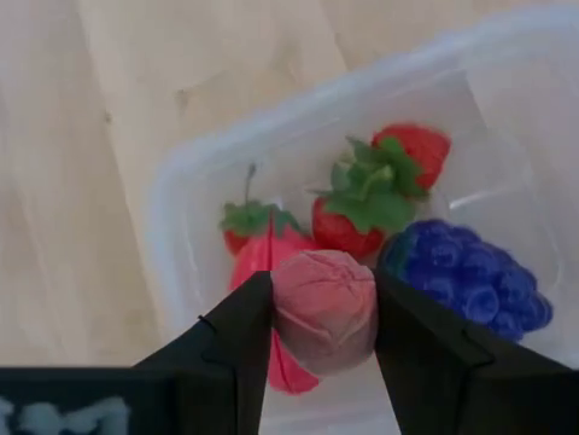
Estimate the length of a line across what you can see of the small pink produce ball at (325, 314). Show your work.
Actual span ≈ 3.2 cm
Opposite edges: (321, 250), (330, 373)
Span in pixels = √((330 − 321)² + (373 − 250)²) = 123 px
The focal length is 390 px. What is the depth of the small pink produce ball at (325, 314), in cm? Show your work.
Distance = focal length × actual span ÷ span in pixels = 390 × 3.2 ÷ 123 = 10.1 cm
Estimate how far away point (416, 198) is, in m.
0.155
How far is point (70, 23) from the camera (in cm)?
25.1
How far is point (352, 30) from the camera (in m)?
0.196
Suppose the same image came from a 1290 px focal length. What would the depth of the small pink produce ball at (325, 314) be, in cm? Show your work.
Distance = focal length × actual span ÷ span in pixels = 1290 × 3.2 ÷ 123 = 33.6 cm
